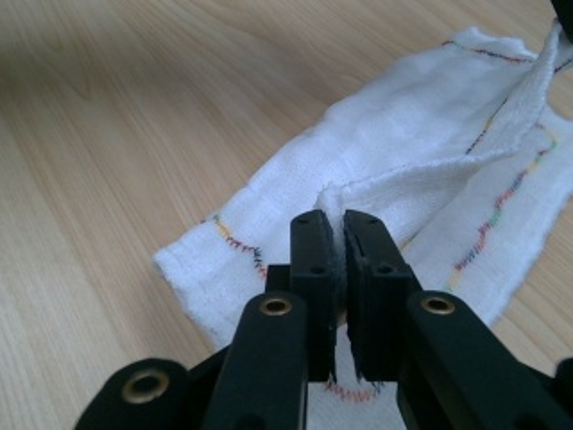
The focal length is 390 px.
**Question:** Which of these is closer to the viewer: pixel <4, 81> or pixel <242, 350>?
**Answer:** pixel <242, 350>

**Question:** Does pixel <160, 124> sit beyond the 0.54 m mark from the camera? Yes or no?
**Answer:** No.

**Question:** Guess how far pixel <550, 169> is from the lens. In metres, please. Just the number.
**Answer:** 0.239

